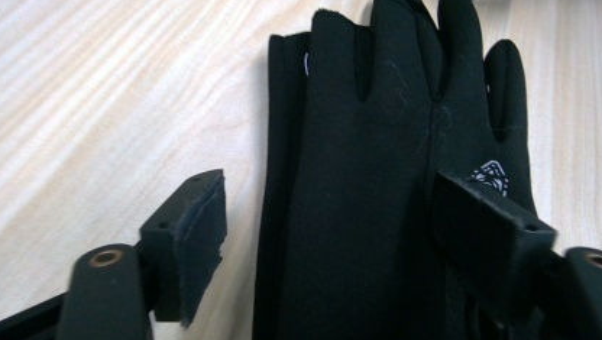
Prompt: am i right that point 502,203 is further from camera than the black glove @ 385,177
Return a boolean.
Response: false

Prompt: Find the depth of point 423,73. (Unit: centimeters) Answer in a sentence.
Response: The distance between the lens and point 423,73 is 13.7 cm.

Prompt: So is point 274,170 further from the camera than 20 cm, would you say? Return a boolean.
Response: false

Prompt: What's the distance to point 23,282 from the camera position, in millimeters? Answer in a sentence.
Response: In camera coordinates, point 23,282 has a depth of 95 mm.

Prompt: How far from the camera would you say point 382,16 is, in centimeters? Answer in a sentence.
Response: Along the camera's viewing axis, point 382,16 is 15.2 cm out.

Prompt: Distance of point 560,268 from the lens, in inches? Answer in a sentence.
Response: Seen from the camera, point 560,268 lies at a depth of 2.4 in.

